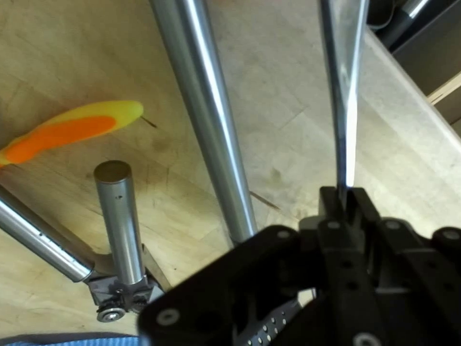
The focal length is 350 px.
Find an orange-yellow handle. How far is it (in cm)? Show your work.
Position in the image: (67, 129)
Opposite edges: (58, 115), (68, 144)
Size in the image = sqrt((68 - 58)^2 + (144 - 115)^2) = 31 px
Physical size: about 1.6 cm
Depth = focal length * physical size / size in the image = 350 * 1.6 / 31 = 18.1 cm
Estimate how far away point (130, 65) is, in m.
0.175
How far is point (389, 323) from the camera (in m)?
0.080
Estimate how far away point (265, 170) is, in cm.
22.4
